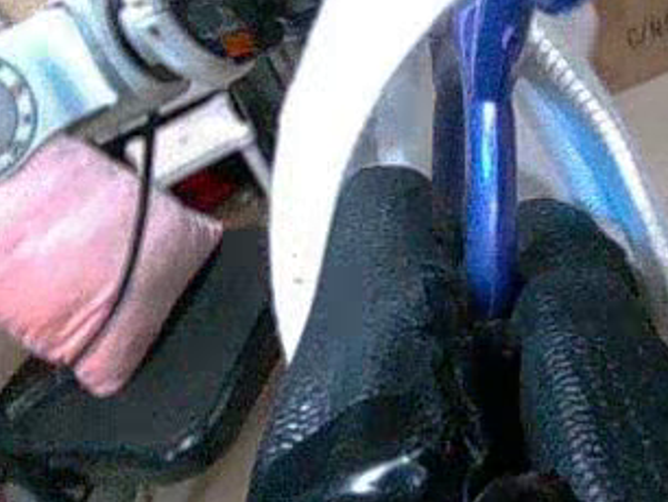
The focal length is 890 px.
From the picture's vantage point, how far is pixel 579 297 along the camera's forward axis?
70 mm

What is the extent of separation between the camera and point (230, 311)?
96.0 centimetres

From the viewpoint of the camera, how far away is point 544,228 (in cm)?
8.2

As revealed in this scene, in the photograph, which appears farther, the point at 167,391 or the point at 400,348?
the point at 167,391

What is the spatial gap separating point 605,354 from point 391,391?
17mm

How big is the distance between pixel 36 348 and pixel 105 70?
650 mm

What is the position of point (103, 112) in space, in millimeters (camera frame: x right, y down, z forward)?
(-93, -57, 361)

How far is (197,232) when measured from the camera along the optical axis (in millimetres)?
1038

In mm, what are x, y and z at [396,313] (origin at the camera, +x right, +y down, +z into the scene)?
(5, 5, 68)

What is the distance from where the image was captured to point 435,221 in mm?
82

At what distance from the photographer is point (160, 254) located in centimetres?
98.3

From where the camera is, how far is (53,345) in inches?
36.92

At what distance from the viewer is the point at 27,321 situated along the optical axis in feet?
3.038

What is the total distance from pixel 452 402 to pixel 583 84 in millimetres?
66

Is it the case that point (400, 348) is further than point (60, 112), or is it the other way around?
point (60, 112)

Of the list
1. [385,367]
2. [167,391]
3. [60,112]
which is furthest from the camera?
[167,391]

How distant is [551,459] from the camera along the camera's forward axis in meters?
0.062

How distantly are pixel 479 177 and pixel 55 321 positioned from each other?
0.903 m

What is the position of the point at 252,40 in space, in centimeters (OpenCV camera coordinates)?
(-3.0, -7.7, 31.7)

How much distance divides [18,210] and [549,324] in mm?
928

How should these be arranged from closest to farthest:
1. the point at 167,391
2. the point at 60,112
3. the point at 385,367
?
the point at 385,367 < the point at 60,112 < the point at 167,391
